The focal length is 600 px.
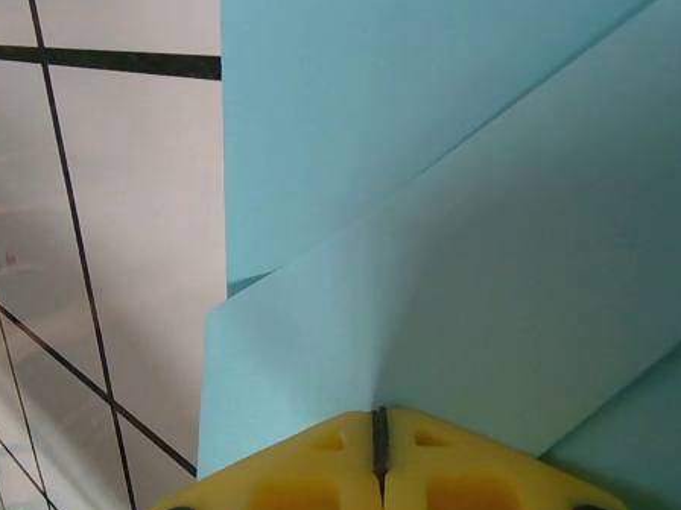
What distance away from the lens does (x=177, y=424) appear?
15.5 cm

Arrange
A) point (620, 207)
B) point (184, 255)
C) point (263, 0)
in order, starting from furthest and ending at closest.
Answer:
point (184, 255) → point (263, 0) → point (620, 207)

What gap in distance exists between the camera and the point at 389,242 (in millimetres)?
81

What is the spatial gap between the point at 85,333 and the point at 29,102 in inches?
2.68

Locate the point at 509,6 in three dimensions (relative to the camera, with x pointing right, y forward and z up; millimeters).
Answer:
(17, 59, 26)

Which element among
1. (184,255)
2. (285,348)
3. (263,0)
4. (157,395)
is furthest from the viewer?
(157,395)

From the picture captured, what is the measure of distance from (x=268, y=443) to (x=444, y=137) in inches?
2.90

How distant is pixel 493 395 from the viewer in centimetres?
7.7

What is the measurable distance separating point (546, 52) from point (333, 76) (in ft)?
0.100

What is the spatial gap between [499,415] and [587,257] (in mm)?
26

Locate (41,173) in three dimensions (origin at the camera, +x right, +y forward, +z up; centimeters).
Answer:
(-8.3, 17.0, 2.3)

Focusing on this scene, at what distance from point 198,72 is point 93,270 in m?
0.082

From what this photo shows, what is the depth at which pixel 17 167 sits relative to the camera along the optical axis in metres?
0.182

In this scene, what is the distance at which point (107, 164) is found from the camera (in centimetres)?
13.9

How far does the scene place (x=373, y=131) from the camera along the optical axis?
78mm

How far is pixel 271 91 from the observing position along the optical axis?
8.9cm

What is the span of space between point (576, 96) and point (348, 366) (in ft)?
0.179

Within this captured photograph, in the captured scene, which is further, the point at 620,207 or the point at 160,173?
the point at 160,173

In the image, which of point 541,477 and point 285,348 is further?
point 285,348

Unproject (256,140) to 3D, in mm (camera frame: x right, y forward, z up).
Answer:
(-13, 95, 18)

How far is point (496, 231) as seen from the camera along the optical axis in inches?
2.74

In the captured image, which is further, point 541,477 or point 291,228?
point 291,228

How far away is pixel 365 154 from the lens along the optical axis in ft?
0.263
